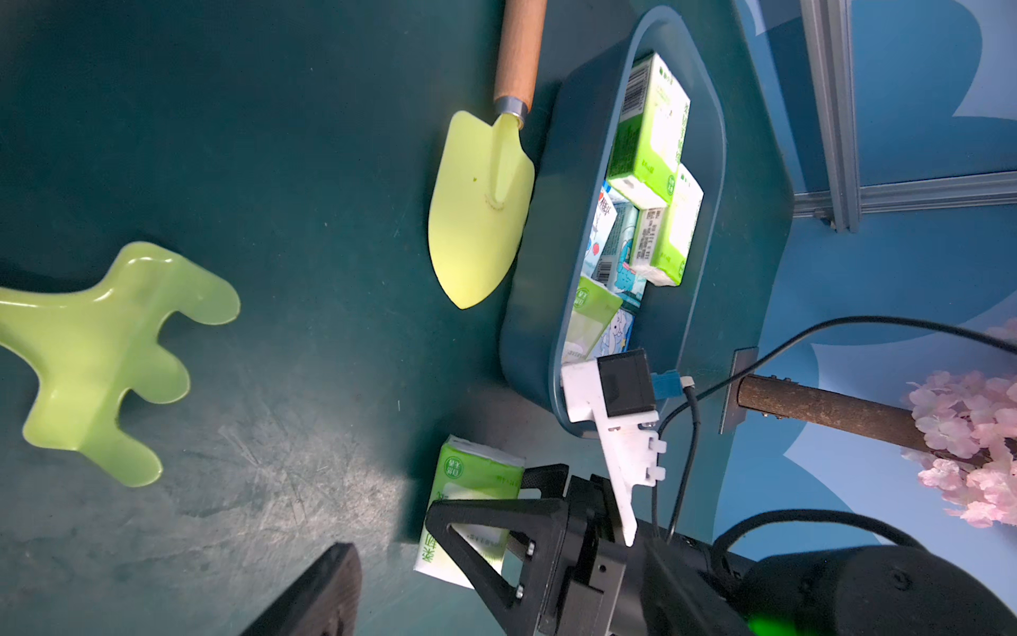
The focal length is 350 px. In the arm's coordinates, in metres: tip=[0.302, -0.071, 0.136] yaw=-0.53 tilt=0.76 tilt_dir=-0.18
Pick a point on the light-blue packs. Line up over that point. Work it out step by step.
Light-blue packs: pixel (624, 264)
Spot straight below the gripper: (343, 400)
Gap right in the picture ~ 0.218 m
Gap up in the picture ~ 0.059 m
Picture right, in the arm's axes = (cos(yaw), sin(yaw)) = (cos(-0.53), sin(-0.53)) = (0.863, -0.506)
Picture up, in the arm's axes = (-sin(yaw), cos(yaw)) = (0.506, 0.863)
Move = gap right * picture right + gap up * picture up = 0.218 * (0.863, -0.506) + 0.059 * (0.506, 0.863) = (0.218, -0.059) m
Target = tip + move = (0.302, -0.071) + (0.218, -0.059) = (0.520, -0.130) m
Length of the move = sqrt(0.218**2 + (-0.059)**2) = 0.226 m
Lined up to begin with (within 0.02 m)? 0.226 >= 0.02, so no
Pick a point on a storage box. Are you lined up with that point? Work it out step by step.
Storage box: pixel (556, 247)
Spot straight below the gripper: (343, 400)
Gap right in the picture ~ 0.118 m
Gap up in the picture ~ 0.073 m
Picture right, in the arm's axes = (cos(yaw), sin(yaw)) = (cos(-0.53), sin(-0.53)) = (0.863, -0.506)
Picture up, in the arm's axes = (-sin(yaw), cos(yaw)) = (0.506, 0.863)
Move = gap right * picture right + gap up * picture up = 0.118 * (0.863, -0.506) + 0.073 * (0.506, 0.863) = (0.139, 0.003) m
Target = tip + move = (0.302, -0.071) + (0.139, 0.003) = (0.441, -0.068) m
Length of the move = sqrt(0.139**2 + 0.003**2) = 0.139 m
Lined up (within 0.02 m)? 0.139 >= 0.02, so no
